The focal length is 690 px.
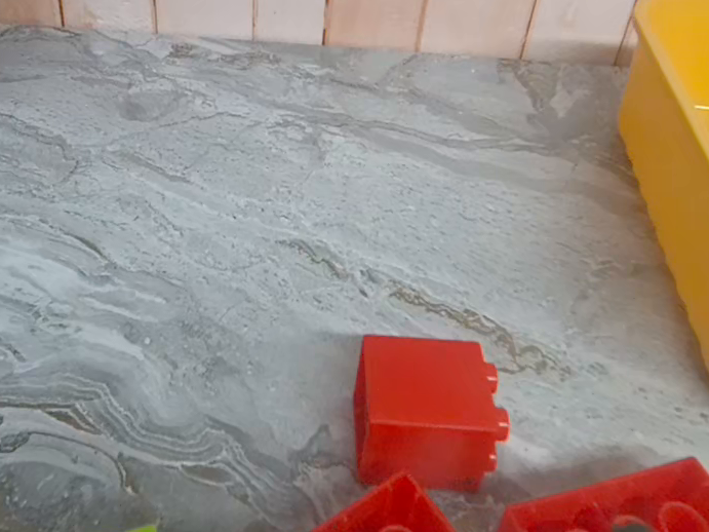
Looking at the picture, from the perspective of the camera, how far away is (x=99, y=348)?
0.252m

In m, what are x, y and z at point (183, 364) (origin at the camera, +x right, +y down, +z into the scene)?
(-0.064, 0.033, 0.253)

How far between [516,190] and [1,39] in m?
0.319

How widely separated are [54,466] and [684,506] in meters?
0.188

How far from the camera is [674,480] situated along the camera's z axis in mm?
228

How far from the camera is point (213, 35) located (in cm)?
45.7

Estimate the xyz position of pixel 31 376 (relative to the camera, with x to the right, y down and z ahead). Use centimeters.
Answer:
(-11.6, 3.6, 24.0)

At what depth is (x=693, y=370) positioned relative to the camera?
284mm

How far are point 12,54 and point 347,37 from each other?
219 millimetres

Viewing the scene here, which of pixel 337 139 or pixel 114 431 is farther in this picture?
pixel 337 139

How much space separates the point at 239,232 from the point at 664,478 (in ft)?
0.578

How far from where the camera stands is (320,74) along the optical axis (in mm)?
405

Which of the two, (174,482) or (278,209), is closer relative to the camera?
(174,482)

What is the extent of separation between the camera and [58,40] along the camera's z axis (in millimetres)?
404

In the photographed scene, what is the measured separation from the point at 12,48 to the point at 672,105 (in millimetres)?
360

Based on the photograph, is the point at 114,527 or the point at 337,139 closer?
the point at 114,527

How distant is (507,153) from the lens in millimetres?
369

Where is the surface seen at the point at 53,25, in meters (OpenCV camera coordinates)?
(-0.209, -0.155, 0.440)

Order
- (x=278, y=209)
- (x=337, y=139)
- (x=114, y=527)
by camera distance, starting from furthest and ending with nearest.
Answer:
(x=337, y=139)
(x=278, y=209)
(x=114, y=527)

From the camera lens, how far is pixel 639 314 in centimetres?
30.1

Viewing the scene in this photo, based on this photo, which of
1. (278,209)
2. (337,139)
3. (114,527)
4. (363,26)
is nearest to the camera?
(114,527)

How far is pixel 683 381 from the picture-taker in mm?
281

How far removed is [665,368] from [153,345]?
7.57 inches
